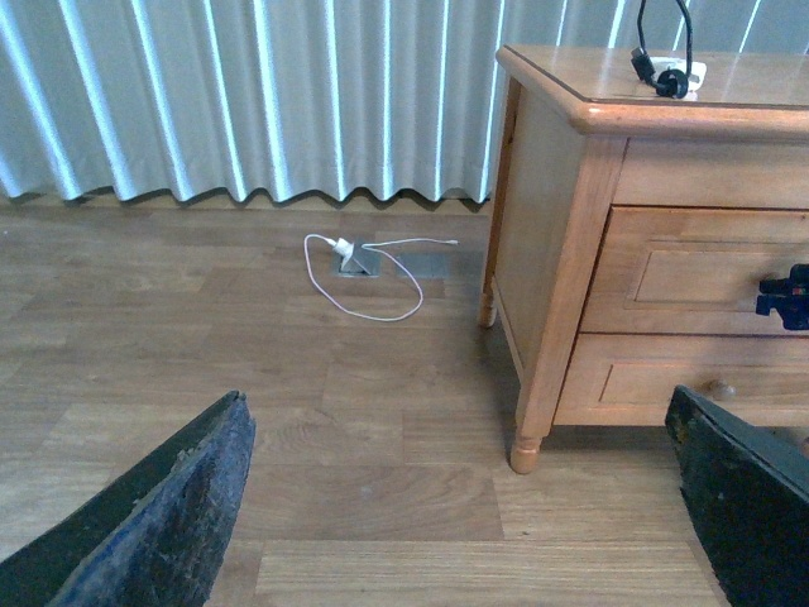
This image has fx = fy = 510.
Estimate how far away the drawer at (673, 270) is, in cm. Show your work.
Real size: about 20.1 cm
Edge pixels: (595, 269), (788, 273)
Size in pixels = sqrt((788 - 595)^2 + (273 - 269)^2) = 193 px
Depth = focal length * real size / size in pixels = 510 * 20.1 / 193 = 53.1 cm
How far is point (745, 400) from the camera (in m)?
0.618
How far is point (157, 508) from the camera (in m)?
0.068
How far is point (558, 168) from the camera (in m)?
0.523
